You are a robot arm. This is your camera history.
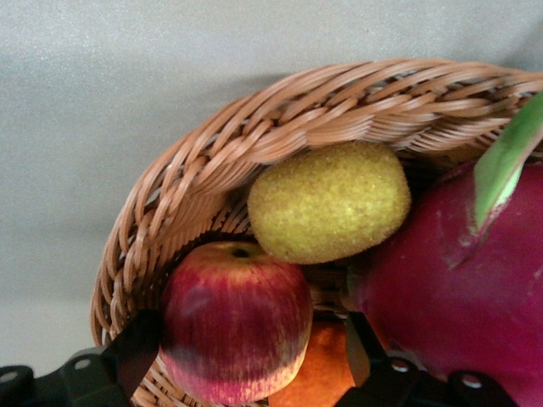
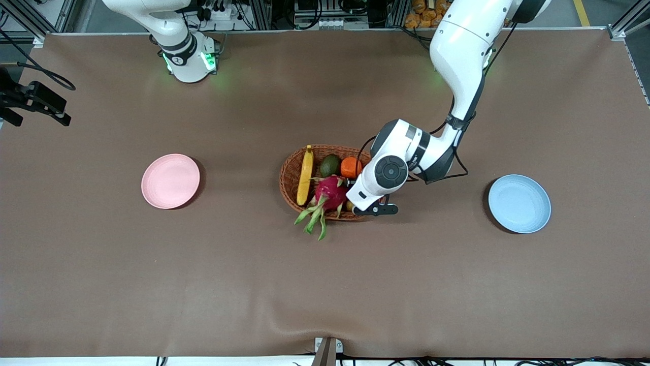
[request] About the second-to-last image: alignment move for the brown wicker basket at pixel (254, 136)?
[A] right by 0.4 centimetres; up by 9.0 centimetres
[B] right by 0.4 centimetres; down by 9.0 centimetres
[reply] [A]
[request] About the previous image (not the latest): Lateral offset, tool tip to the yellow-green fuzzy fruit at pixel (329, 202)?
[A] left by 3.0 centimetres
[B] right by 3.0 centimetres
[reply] [B]
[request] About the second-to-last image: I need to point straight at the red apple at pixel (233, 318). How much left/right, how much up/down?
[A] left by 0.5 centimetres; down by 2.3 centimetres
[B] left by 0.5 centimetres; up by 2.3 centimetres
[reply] [B]
